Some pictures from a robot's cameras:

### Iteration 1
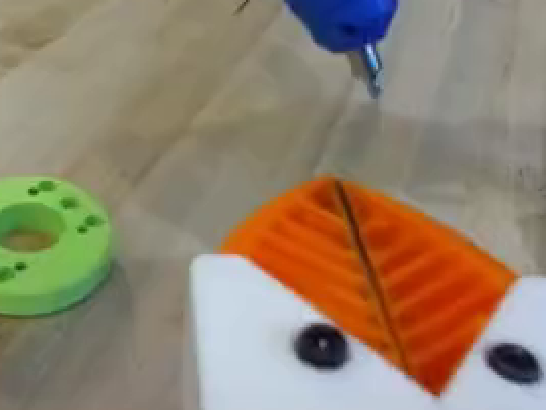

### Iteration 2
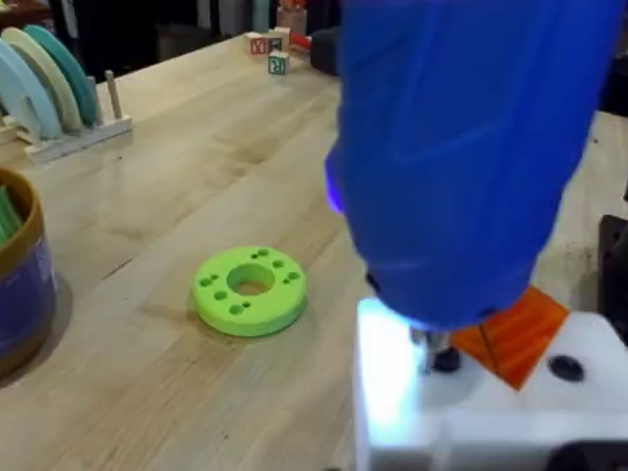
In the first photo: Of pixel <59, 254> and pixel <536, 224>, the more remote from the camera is pixel <536, 224>.
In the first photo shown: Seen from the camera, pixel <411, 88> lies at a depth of 598 millimeters.
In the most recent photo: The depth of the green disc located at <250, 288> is 396 millimeters.
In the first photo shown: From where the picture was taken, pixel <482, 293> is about 135 millimeters away.
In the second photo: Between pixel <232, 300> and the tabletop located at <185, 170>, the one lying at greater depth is the tabletop located at <185, 170>.
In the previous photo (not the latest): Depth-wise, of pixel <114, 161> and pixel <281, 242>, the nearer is pixel <281, 242>.
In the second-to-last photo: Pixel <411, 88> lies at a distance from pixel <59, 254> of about 342 millimeters.
